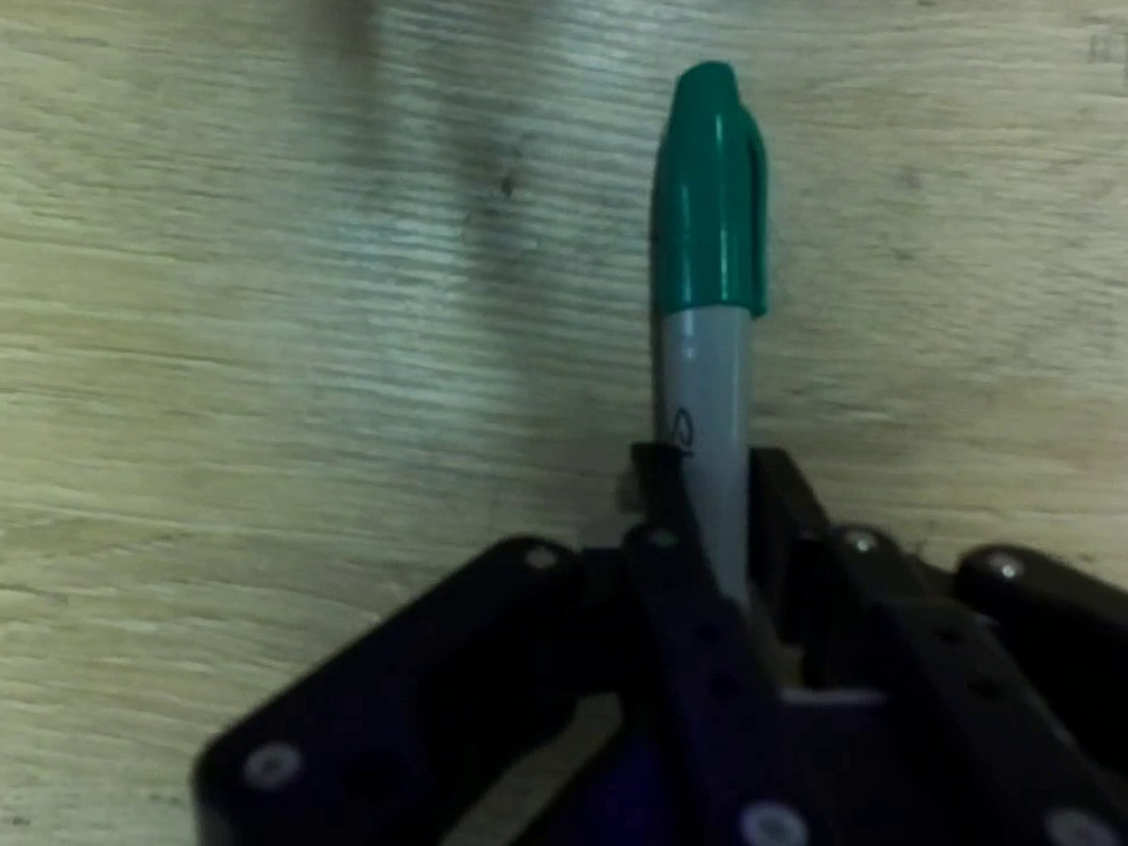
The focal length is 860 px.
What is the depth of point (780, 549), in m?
0.142
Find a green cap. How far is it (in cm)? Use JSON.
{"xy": [711, 156], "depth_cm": 16.9}
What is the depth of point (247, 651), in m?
0.180
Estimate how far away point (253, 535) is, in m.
0.182
